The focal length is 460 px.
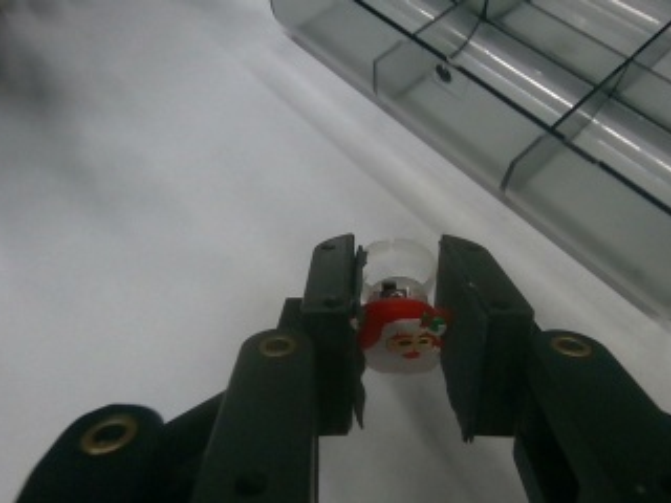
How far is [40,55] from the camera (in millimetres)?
205

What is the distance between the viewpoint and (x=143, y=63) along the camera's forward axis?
0.199 metres

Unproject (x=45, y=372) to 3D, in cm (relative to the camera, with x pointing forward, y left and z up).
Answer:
(14.1, 8.8, -3.7)

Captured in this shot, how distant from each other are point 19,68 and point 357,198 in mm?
164

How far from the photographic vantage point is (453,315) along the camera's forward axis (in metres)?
0.084

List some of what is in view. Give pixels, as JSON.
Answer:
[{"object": "compartment box", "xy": [577, 126]}, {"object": "Santa ring", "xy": [397, 334]}]

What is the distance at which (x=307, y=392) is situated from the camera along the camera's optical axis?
60 mm

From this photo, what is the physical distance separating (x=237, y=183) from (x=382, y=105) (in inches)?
2.51

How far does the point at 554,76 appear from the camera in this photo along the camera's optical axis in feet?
0.562

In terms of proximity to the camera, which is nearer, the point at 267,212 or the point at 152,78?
the point at 267,212

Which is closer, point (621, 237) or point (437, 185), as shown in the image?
point (621, 237)

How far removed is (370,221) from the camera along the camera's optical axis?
0.156 metres

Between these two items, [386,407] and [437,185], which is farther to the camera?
[437,185]

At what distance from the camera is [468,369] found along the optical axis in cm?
7.6

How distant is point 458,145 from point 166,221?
0.341 feet

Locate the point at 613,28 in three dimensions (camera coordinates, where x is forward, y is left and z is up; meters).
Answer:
(0.184, -0.116, 0.093)

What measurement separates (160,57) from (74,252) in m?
0.095

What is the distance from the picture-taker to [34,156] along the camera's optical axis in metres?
0.180
